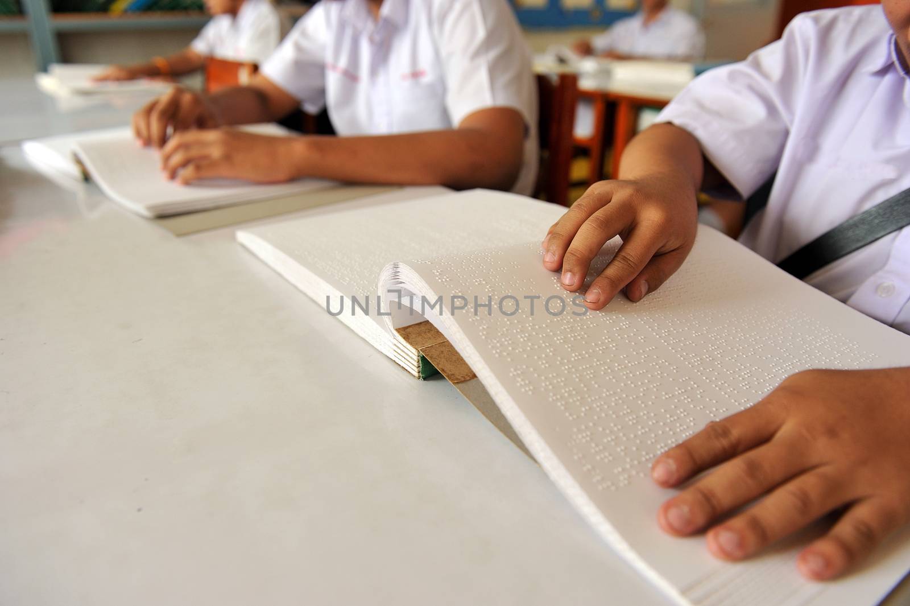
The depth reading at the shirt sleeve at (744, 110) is 78.8cm.
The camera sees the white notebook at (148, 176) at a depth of 91.6cm.
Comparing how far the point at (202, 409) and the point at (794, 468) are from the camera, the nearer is the point at (794, 468).
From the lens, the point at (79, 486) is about 48.0cm away.
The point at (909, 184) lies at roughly 69.9cm from the camera.
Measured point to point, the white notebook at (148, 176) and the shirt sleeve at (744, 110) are 64.0cm apart.
